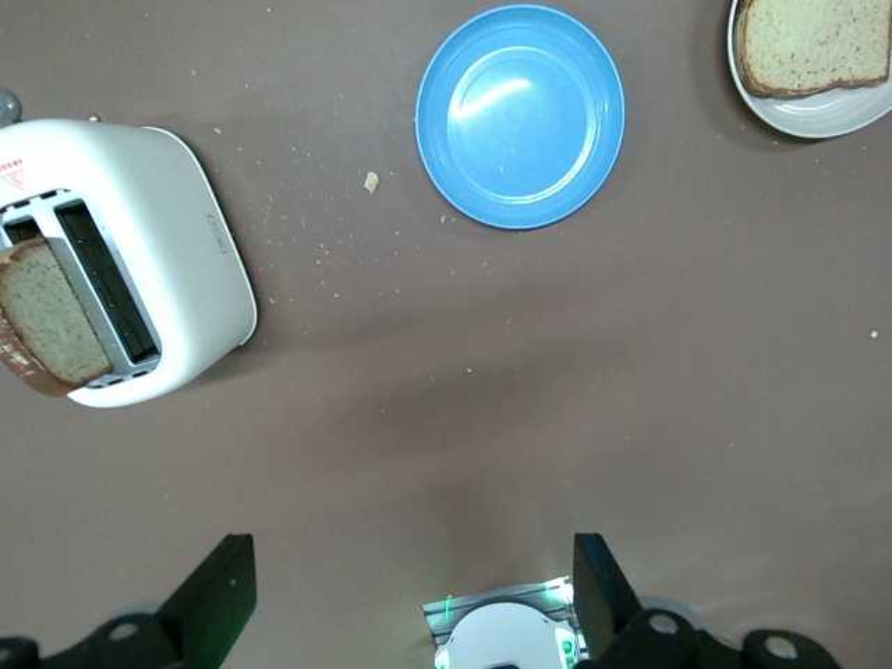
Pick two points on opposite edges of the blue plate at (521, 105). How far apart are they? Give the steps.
Real size ≈ 19.9 cm
Edges: (416, 117), (623, 117)
Apparent size = 623 - 416 = 207 px
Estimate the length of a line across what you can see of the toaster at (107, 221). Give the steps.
Real size ≈ 21.3 cm
Edges: (61, 119), (182, 385)
Apparent size = √((182 - 61)² + (385 - 119)²) = 292 px
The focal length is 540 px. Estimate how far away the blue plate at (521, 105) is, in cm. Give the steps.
Depth = focal length × real size / apparent size = 540 × 19.9 / 207 = 51.9 cm
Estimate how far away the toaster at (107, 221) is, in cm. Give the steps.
Depth = focal length × real size / apparent size = 540 × 21.3 / 292 = 39.4 cm
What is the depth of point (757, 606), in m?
0.71
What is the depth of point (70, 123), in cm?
39.2
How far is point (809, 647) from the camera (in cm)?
9.3
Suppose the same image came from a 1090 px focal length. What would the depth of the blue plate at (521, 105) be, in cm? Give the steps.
Depth = focal length × real size / apparent size = 1090 × 19.9 / 207 = 104.8 cm
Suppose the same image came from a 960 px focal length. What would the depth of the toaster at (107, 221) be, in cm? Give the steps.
Depth = focal length × real size / apparent size = 960 × 21.3 / 292 = 70.0 cm
